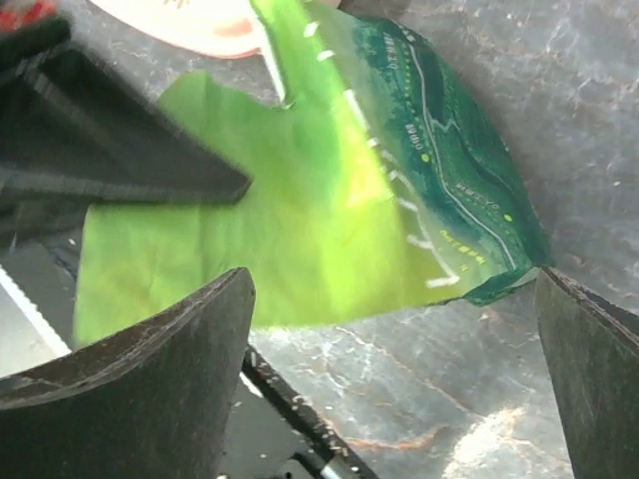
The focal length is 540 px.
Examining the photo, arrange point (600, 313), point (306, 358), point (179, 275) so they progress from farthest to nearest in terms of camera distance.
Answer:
point (306, 358), point (179, 275), point (600, 313)

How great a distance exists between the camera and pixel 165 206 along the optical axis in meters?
0.196

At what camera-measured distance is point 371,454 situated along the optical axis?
42.8cm

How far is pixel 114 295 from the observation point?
0.179 m

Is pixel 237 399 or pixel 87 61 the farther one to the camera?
pixel 237 399

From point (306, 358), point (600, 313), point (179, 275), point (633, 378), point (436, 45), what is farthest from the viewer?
point (306, 358)

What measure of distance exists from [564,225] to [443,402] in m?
0.162

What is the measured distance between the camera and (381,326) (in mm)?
428

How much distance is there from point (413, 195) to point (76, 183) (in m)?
0.117

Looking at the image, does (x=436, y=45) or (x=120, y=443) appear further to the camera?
(x=436, y=45)

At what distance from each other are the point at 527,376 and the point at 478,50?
0.250m

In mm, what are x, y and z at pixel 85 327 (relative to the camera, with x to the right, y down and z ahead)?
(-69, 26, 173)

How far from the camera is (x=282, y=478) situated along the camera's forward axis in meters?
0.453

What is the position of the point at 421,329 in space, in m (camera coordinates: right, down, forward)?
(0.080, 0.070, 0.414)

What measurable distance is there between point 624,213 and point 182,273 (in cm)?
30.8

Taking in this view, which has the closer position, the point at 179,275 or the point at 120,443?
the point at 120,443

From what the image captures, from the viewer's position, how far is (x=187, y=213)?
7.74 inches

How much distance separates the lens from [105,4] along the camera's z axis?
44.6 cm

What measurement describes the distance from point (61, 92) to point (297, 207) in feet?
0.289

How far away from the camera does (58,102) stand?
0.631ft

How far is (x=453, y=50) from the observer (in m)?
0.408

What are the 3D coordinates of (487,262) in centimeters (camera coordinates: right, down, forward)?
(7.1, 1.0, 22.2)

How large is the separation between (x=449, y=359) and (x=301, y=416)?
0.141m
